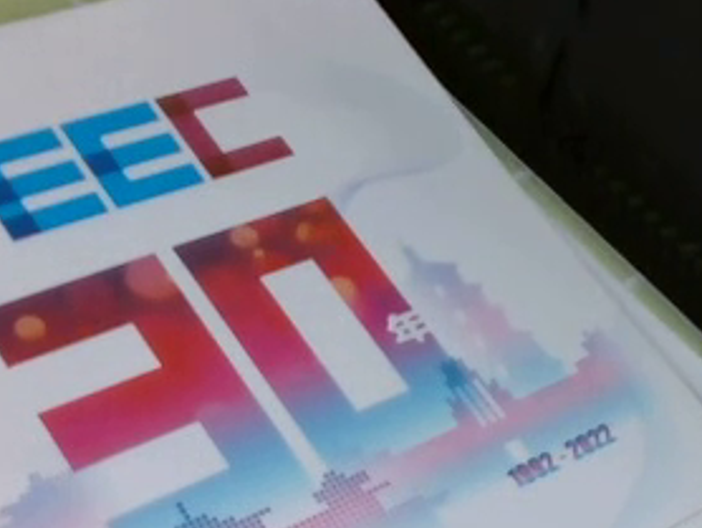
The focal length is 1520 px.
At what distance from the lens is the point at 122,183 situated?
0.402 meters

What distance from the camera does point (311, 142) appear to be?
424 millimetres

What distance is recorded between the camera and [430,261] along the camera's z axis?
405 millimetres

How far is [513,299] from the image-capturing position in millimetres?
403

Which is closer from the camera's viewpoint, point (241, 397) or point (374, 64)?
point (241, 397)

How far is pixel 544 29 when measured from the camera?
1.372 ft

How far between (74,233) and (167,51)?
0.073 metres

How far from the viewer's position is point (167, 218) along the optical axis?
39.7cm

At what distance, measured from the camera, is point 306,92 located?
0.438 m

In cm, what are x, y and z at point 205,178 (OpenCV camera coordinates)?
(-3.8, -2.3, 40.9)

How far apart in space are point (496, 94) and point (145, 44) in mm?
100

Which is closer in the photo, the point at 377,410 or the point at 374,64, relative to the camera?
the point at 377,410

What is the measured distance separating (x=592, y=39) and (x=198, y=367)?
136 millimetres

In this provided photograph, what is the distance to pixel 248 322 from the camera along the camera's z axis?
0.381m

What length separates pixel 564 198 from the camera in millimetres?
439

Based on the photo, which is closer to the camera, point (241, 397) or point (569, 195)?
point (241, 397)

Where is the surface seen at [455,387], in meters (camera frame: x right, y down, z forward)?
(0.026, 0.031, 0.380)

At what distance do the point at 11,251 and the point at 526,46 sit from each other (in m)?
0.150

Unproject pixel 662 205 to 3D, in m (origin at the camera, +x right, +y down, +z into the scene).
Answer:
(0.084, -0.016, 0.408)

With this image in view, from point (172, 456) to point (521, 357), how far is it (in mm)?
94

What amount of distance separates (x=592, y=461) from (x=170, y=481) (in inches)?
4.07
